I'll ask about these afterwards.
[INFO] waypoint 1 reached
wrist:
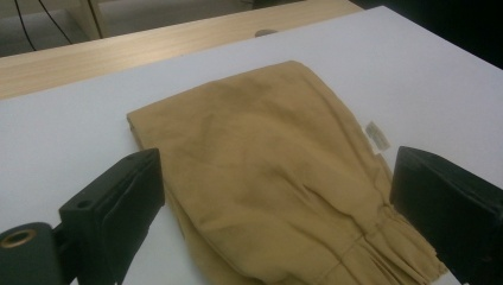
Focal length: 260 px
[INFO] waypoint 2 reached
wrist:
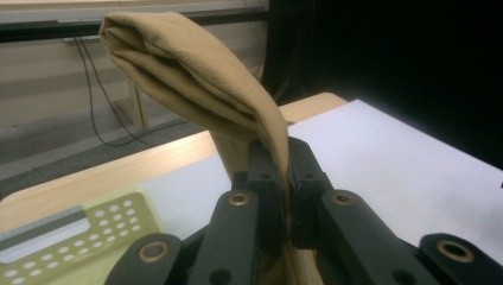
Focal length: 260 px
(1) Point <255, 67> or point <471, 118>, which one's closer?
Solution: point <471, 118>
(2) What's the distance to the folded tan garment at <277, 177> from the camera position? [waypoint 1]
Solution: Around 18.1 centimetres.
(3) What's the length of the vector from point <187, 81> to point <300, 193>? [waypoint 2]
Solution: Somewhere around 6.2 centimetres.
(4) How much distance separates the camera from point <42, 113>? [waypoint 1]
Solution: Close to 21.4 centimetres.
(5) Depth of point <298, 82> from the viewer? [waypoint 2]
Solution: Somewhere near 164.4 centimetres.
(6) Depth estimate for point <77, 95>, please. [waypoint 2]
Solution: Roughly 123.8 centimetres from the viewpoint.
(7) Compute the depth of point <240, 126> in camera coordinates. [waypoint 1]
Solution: Roughly 22.0 centimetres.
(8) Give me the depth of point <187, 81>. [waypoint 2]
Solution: 10.3 centimetres, roughly.
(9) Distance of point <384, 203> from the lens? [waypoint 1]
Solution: It's about 17.3 centimetres away.
